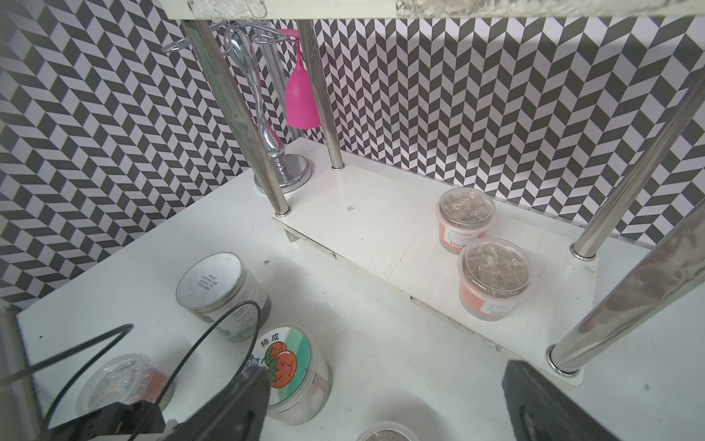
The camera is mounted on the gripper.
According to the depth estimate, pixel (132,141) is 0.52 metres from the camera.
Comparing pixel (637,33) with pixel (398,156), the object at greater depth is pixel (398,156).
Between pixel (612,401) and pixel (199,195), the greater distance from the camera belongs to pixel (199,195).
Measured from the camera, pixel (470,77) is 0.43 metres away.
